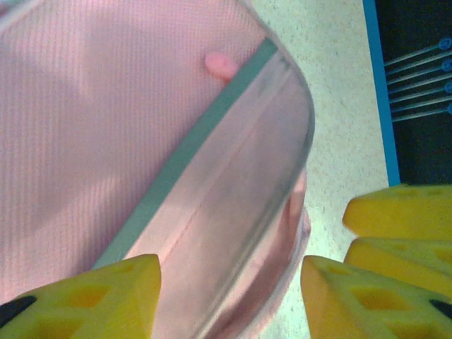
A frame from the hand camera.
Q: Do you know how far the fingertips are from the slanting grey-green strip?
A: I'd put it at 4.5 inches.
